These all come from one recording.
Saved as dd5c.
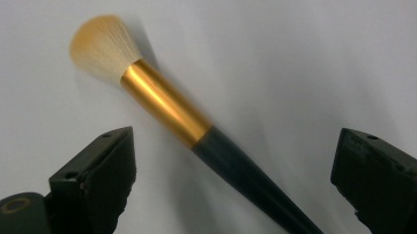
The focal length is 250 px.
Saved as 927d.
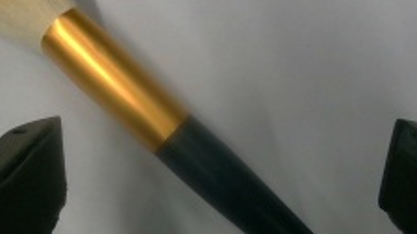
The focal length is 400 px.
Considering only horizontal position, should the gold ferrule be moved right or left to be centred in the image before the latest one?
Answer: right
